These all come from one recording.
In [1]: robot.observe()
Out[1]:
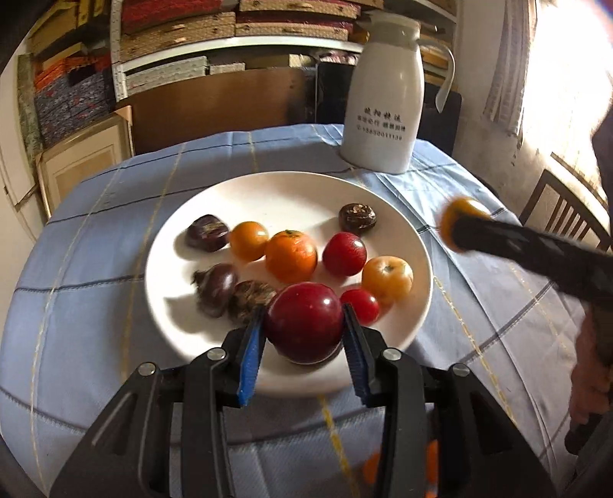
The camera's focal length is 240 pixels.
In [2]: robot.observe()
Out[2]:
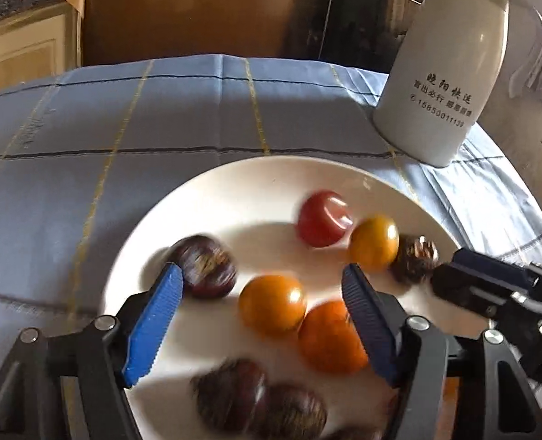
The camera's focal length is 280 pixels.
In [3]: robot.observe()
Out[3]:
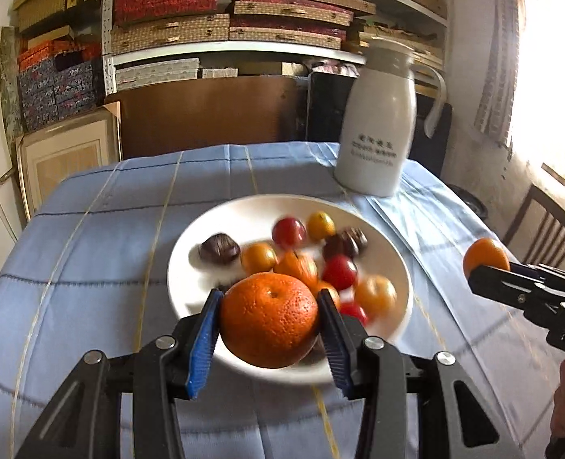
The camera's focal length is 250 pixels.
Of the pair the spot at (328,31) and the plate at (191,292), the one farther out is the spot at (328,31).
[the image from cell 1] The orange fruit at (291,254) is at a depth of 182 mm.
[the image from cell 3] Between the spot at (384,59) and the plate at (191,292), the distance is 451 mm.
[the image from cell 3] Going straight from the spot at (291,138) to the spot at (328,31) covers 613 mm.
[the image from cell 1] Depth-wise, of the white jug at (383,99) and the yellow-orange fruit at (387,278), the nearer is the yellow-orange fruit.
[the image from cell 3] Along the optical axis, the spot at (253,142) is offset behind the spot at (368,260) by 835 mm.
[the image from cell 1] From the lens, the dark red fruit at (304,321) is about 98 mm away.
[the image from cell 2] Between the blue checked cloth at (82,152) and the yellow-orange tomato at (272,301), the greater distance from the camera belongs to the blue checked cloth.
